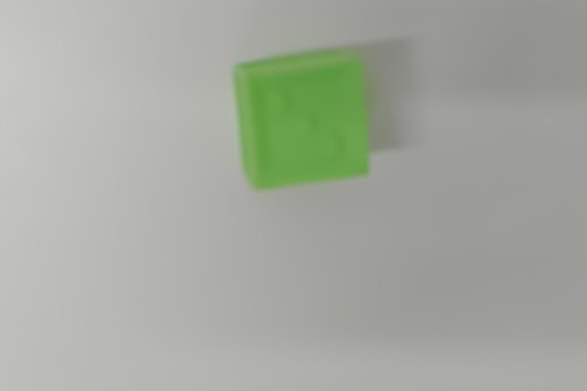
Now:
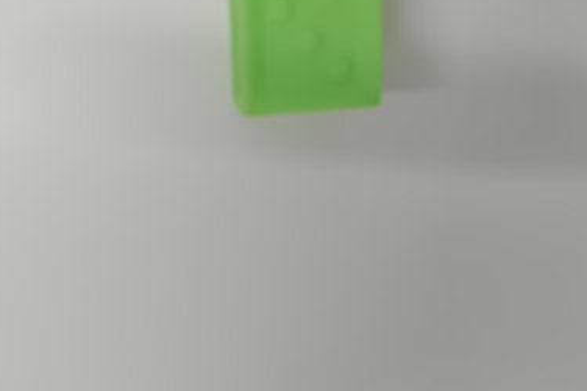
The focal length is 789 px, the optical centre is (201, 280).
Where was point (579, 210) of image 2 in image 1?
[552, 243]
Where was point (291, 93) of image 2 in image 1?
[293, 169]
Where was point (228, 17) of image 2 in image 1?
[236, 102]
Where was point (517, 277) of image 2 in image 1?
[501, 304]
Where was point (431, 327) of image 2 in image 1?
[429, 352]
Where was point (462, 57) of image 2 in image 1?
[439, 120]
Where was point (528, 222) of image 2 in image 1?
[507, 257]
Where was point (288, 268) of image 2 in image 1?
[299, 308]
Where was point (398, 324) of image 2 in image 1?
[400, 351]
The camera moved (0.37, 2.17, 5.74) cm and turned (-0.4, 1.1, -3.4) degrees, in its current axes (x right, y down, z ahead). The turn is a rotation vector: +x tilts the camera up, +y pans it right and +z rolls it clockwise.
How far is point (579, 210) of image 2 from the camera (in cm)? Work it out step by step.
Same point in image 1: (552, 243)
Lens distortion: small
With the camera's turn undone = (552, 243) rotated by (0.4, -1.1, 3.4) degrees = (536, 258)
Shift in y = 258 - 210 = 48 px
Pixels from centre = 258 - 280 = -22 px
Depth = (focal length * move down - pixels from centre * move ahead) / shift = (789 * 2.17 - (-22) * 5.74) / 48 = (1712.13 - (-126.28)) / 48 = 1838.41 / 48 = 38.3 cm
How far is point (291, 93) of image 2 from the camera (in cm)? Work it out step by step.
Same point in image 1: (293, 169)
Lens distortion: small
With the camera's turn undone = (293, 169) rotated by (0.4, -1.1, 3.4) degrees = (284, 169)
Shift in y = 169 - 93 = 76 px
Pixels from centre = 169 - 280 = -111 px
Depth = (focal length * move down - pixels from centre * move ahead) / shift = (789 * 2.17 - (-111) * 5.74) / 76 = (1712.13 - (-637.14)) / 76 = 2349.27 / 76 = 30.9 cm
